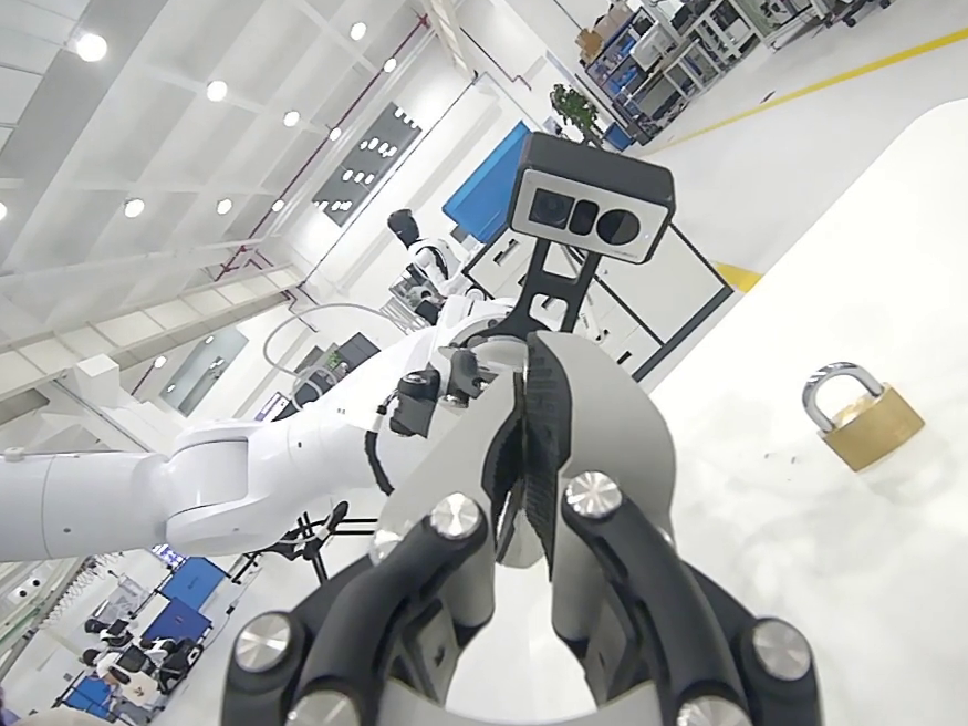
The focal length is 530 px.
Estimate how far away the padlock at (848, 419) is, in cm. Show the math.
True span ≈ 4.1 cm
Endpoints: (825, 443), (883, 385)
Span in pixels = √((883 − 825)² + (443 − 385)²) = 82 px
Distance = focal length × true span ÷ span in pixels = 530 × 4.1 ÷ 82 = 26.5 cm
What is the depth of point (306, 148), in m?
6.01
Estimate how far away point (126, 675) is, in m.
3.69
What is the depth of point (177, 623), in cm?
399.2
